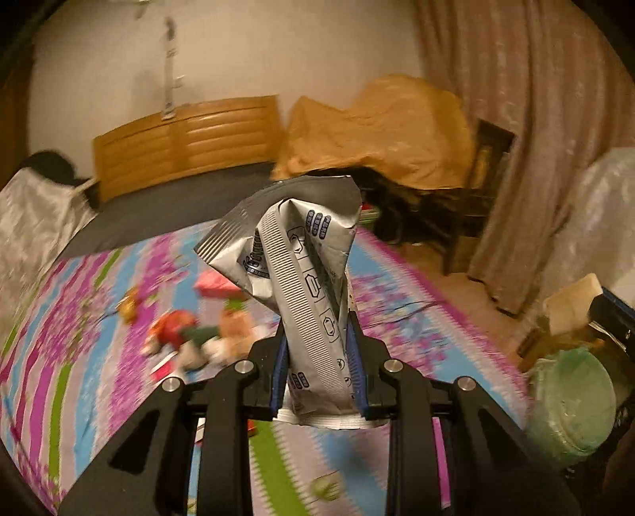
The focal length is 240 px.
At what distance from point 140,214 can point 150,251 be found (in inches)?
20.14

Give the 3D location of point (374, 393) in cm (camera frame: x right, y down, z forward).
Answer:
(1.7, 3.9, 6.5)

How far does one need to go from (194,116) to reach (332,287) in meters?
1.883

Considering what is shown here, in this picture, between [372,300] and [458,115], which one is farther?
[458,115]

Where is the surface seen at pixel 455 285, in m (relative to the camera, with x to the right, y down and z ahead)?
(0.856, 0.139, 1.359)

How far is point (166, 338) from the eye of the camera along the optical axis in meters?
0.375

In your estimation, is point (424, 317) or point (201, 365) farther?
point (424, 317)

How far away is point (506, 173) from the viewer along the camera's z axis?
0.998 m

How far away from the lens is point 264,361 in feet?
0.258

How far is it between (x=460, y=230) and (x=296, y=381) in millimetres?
1516

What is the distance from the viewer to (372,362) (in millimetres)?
78

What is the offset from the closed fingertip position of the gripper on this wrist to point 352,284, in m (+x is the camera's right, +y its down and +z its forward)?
(0.075, 0.011, 0.412)

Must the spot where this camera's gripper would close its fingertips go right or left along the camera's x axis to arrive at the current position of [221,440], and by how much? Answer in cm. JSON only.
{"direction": "left", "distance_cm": 2.4}

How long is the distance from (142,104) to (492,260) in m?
2.645

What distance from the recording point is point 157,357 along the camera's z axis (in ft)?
1.207

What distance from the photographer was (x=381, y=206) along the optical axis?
1502mm

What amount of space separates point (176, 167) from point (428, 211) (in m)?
1.820

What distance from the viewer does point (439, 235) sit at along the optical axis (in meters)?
1.496

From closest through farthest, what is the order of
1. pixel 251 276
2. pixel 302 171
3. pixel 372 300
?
pixel 251 276, pixel 372 300, pixel 302 171

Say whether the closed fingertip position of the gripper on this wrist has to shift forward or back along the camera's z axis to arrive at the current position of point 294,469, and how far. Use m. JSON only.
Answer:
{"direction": "forward", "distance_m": 0.097}

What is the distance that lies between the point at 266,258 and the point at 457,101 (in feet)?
6.544

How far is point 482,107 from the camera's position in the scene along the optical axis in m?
1.142

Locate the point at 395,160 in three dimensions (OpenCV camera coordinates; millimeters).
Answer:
(452, -619, 1317)

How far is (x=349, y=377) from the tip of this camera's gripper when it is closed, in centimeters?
3.8

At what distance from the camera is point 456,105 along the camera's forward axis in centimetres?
129.9

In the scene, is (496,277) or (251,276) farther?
(496,277)

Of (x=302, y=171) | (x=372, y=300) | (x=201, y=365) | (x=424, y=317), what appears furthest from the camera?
(x=302, y=171)
